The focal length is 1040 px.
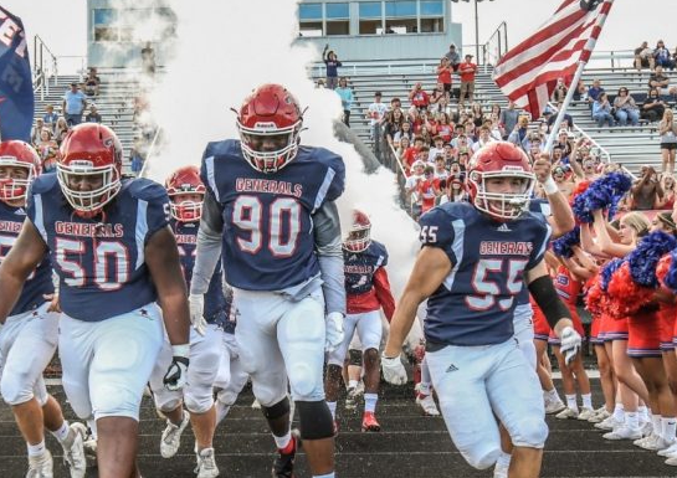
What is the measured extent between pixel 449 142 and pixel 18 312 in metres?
15.7

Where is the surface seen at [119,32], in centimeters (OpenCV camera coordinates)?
(-701, -662, 3285)

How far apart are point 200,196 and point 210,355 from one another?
5.73 feet

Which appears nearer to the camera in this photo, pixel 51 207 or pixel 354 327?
pixel 51 207

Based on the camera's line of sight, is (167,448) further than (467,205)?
Yes

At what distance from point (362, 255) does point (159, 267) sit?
5.06m

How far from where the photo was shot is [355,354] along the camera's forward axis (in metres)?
12.1

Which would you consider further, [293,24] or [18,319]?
[293,24]

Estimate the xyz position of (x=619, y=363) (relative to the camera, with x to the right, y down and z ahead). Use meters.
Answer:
(2.47, 1.10, 9.38)

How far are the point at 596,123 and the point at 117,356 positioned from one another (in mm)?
23410

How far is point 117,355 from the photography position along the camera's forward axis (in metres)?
5.31

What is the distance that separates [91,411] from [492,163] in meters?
2.68

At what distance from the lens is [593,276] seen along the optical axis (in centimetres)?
964

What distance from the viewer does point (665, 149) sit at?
2231cm

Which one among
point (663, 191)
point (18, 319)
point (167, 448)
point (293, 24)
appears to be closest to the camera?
point (18, 319)

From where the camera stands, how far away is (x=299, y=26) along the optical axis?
35859 mm

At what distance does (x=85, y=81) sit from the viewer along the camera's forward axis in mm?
28764

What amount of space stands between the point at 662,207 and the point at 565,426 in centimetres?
232

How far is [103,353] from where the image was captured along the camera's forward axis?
534 centimetres

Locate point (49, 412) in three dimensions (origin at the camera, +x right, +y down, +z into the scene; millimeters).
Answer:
(-2016, 1214, 7096)

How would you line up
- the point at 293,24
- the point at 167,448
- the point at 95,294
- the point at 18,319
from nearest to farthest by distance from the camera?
the point at 95,294 < the point at 18,319 < the point at 167,448 < the point at 293,24

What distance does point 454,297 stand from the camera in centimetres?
592

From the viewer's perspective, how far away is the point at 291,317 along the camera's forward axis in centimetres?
589
